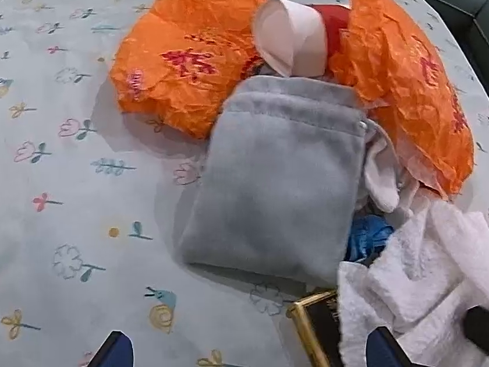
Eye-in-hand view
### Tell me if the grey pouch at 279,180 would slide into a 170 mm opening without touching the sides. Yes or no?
Yes.

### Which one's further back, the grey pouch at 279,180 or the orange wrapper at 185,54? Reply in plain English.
The orange wrapper.

